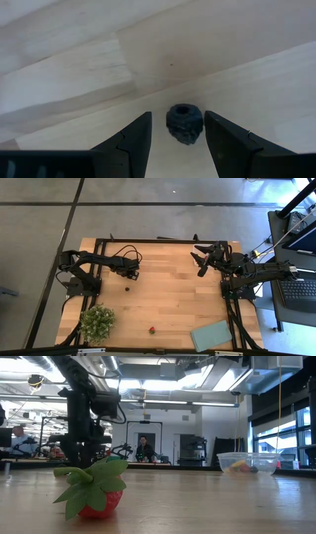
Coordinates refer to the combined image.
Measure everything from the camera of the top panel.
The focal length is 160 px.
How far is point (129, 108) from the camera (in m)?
0.120
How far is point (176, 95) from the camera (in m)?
0.115
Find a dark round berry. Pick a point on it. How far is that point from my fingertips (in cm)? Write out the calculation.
Where the fingertips would meet: at (174, 118), depth ≈ 11.0 cm
Dark round berry: at (183, 122), depth ≈ 10.0 cm
Ahead = object depth − fingertip depth = 10.0 − 11.0 = -1.0 cm
Right of the fingertips ≈ 0.5 cm
Down from the fingertips ≈ 0.1 cm
Distance = √(ahead² + right² + down²) = √((-1.0)² + 0.5² + 0.1²) = 1.1 cm
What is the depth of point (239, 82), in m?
0.111
